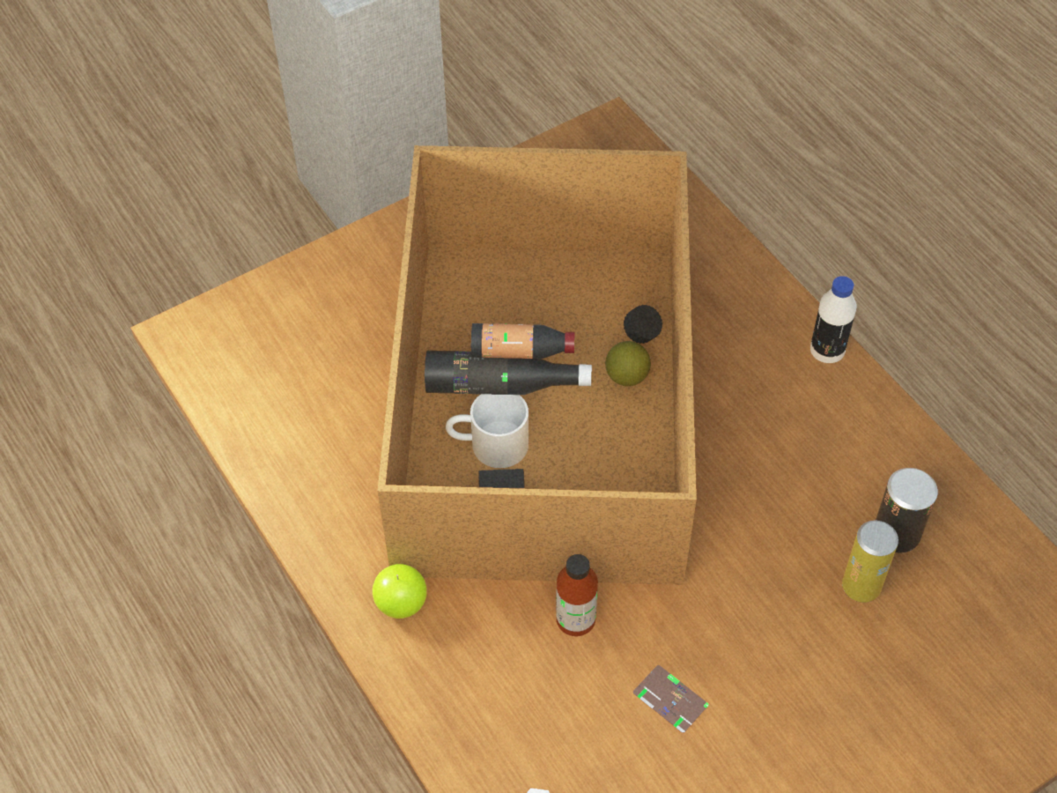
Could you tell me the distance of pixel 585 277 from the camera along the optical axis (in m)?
2.493

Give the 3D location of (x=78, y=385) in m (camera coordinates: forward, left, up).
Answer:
(3.423, 0.961, 0.024)

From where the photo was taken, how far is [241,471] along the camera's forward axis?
2.292 metres

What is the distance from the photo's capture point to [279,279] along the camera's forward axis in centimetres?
249.8

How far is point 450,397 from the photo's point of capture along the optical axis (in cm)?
236.1

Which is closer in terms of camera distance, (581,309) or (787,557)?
(787,557)

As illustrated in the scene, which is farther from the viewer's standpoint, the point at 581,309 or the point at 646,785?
the point at 581,309

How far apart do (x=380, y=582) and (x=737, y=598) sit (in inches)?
19.01

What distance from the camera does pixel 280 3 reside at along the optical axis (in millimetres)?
3258

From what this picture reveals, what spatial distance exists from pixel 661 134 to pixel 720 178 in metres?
0.195

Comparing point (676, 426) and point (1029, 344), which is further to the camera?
point (1029, 344)

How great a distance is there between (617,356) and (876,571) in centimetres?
49.4

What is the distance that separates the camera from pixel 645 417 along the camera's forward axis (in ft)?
7.674

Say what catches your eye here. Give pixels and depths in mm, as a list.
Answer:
- card (670,699): 2083 mm
- ball (628,363): 2321 mm

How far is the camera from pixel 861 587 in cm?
212.8

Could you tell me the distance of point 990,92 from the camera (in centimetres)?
391.9

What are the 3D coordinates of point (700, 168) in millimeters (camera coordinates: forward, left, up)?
(3779, -406, 537)

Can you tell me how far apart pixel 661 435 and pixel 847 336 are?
1.034 feet
